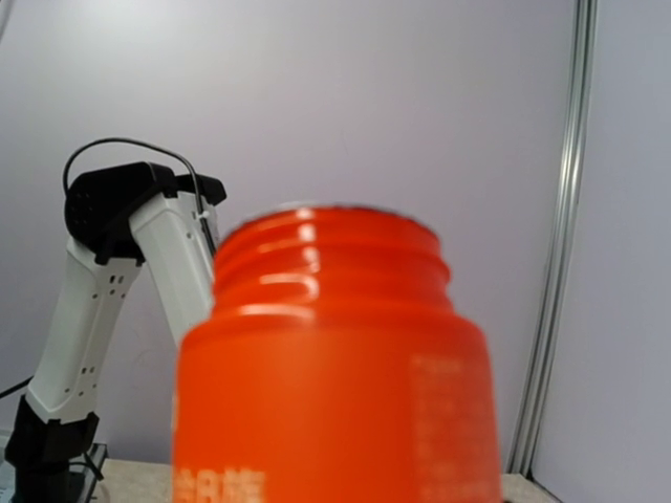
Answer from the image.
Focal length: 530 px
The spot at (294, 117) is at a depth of 81.6 cm.
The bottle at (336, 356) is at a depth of 6.3 cm.
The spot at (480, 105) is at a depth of 89.1 cm.
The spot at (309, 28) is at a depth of 81.3 cm.
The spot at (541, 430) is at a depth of 93.6 cm.
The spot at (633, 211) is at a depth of 78.3 cm.
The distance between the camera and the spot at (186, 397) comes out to 7.2 cm.
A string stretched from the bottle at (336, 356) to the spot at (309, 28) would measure 83.6 cm.
